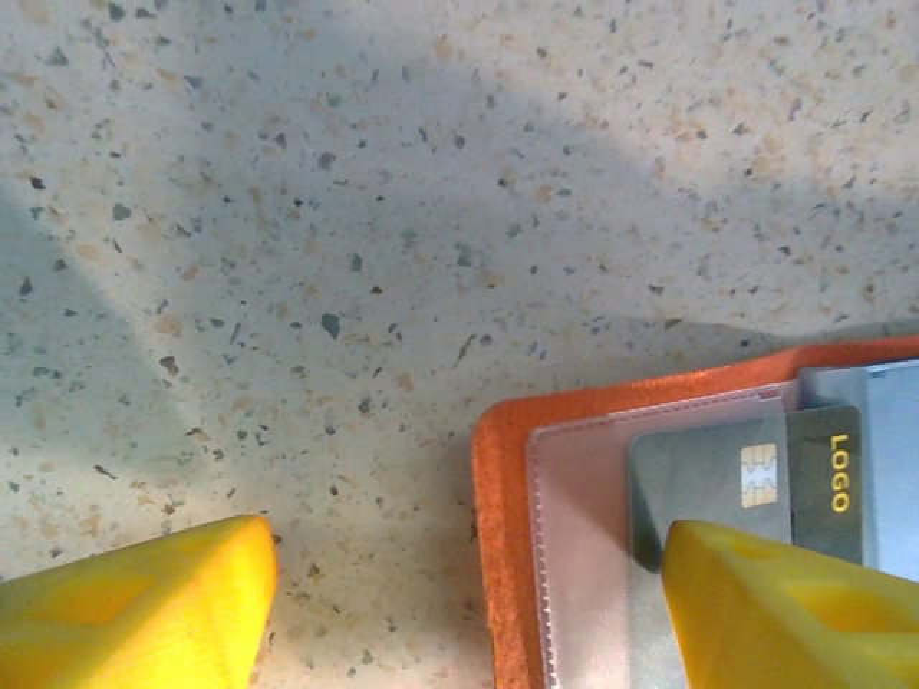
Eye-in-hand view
Relative to the gripper, the dark card @ (824, 437) is on the right.
To bring the fingertips to the orange wallet, the gripper must move 6 millimetres right, 17 millimetres up and 11 millimetres forward.
To be level with the dark card @ (824, 437), the gripper must still advance 20 millimetres.
